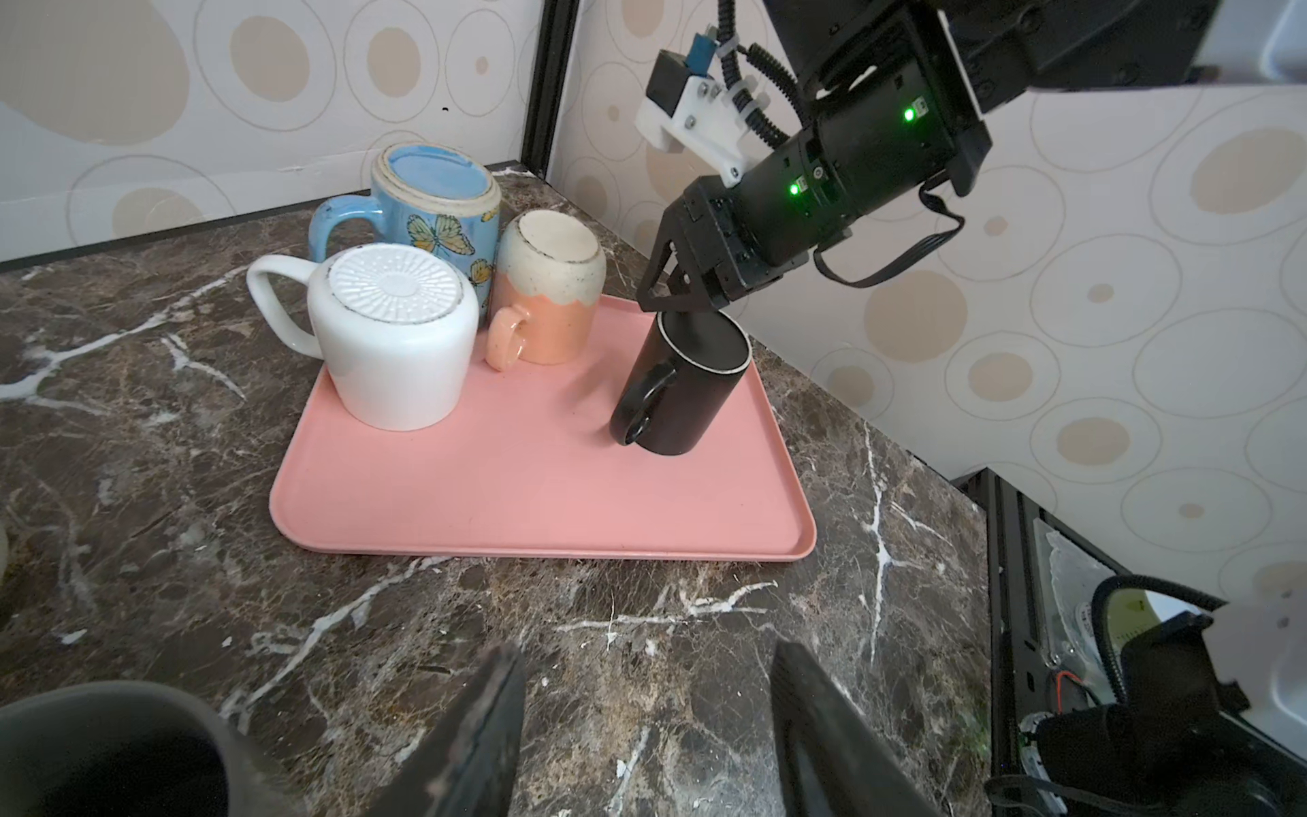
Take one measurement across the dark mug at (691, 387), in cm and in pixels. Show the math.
True size ≈ 7.3 cm
Opposite edges: (634, 362), (723, 402)
Apparent size = √((723 − 634)² + (402 − 362)²) = 98 px
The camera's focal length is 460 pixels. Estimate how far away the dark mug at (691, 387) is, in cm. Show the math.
Depth = focal length × true size ÷ apparent size = 460 × 7.3 ÷ 98 = 34.3 cm
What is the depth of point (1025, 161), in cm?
42.1
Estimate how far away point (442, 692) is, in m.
0.239
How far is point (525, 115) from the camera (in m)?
0.632
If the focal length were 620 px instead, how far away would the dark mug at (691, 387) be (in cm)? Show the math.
Depth = focal length × true size ÷ apparent size = 620 × 7.3 ÷ 98 = 46.2 cm
